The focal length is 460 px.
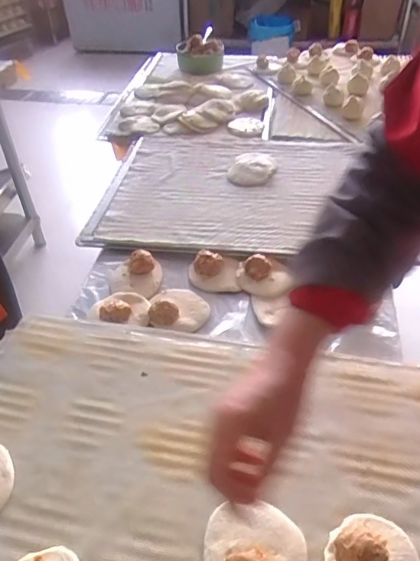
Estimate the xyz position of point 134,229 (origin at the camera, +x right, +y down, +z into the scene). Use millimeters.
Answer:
(-138, -93, 833)

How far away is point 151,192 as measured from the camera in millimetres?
930

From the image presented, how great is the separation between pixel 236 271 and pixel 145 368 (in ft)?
0.83

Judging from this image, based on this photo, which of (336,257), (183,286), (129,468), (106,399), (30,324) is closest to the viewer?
(336,257)

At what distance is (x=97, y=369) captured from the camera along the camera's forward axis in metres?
0.56

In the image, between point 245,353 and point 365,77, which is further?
point 365,77

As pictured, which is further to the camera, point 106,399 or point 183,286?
point 183,286

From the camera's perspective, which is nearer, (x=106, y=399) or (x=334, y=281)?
(x=334, y=281)

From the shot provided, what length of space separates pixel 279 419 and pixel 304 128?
0.87 m

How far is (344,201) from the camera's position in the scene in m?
0.42

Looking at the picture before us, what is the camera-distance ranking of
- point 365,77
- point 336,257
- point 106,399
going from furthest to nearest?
point 365,77 > point 106,399 > point 336,257

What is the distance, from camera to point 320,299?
1.353 ft

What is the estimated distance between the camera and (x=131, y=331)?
1.985 feet

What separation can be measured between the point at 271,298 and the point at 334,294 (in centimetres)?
29.4

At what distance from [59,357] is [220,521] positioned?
283mm

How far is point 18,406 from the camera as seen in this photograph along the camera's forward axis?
1.752 feet

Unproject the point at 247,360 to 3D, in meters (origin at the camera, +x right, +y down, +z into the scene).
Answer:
(0.046, 0.097, 0.562)

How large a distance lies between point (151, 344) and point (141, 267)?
193 millimetres

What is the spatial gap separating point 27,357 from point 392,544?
17.86 inches

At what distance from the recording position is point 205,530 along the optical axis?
0.42m

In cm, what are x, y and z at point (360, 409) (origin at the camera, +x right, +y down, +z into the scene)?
(16.8, 14.4, 51.2)

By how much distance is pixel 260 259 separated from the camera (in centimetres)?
74.0

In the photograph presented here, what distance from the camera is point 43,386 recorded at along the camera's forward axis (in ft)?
1.81
